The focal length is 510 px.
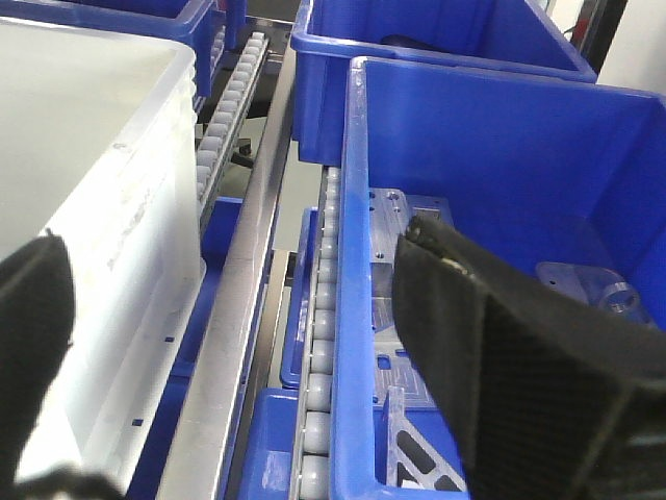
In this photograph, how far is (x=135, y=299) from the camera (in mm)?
356

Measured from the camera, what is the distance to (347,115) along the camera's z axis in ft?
1.508

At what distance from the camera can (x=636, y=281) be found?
1.755ft

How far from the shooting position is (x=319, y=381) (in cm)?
34.6

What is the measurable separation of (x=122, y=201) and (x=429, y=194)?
1.423ft

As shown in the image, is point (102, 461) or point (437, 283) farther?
point (102, 461)

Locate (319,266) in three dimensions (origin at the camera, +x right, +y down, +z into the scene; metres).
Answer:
(-0.013, 0.034, 0.537)

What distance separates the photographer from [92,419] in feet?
0.997

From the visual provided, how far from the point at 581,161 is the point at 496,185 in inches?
3.72

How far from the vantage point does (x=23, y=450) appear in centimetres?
10.2

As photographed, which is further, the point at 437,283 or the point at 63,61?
the point at 63,61

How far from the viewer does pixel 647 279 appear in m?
0.519

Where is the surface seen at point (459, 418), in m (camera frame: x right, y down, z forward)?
(0.023, 0.034, 0.095)

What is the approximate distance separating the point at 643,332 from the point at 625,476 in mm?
20

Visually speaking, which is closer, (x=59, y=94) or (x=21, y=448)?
(x=21, y=448)

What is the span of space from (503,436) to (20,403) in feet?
0.291

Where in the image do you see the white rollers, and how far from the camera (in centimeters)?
[316,324], 39.3 centimeters

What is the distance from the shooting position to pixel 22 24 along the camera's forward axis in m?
0.356
